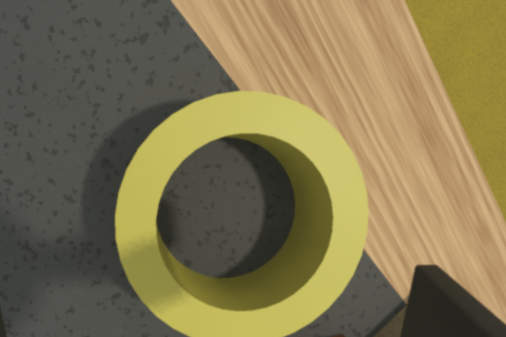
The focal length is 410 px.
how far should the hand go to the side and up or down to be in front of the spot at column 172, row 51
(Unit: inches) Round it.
1 left and 2 up
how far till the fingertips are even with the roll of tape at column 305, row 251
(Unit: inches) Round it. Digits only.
4
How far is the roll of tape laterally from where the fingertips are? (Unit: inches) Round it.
2 right
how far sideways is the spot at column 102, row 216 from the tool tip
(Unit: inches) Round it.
2 left
